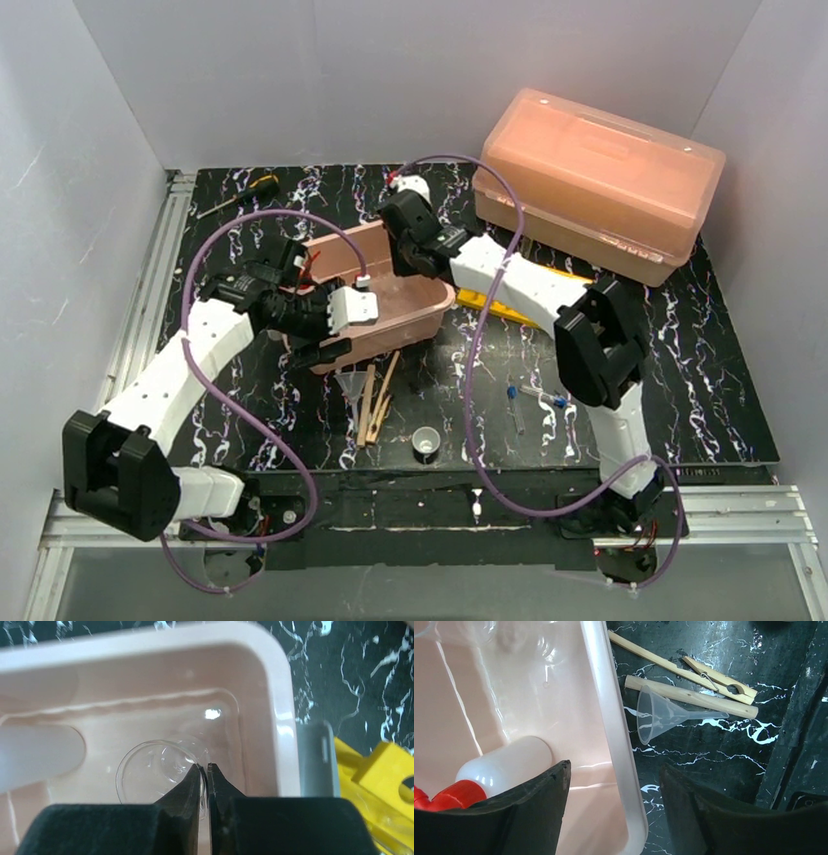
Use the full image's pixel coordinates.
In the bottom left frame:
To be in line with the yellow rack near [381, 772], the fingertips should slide 13 cm to the right.
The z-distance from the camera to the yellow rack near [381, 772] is 15 cm.
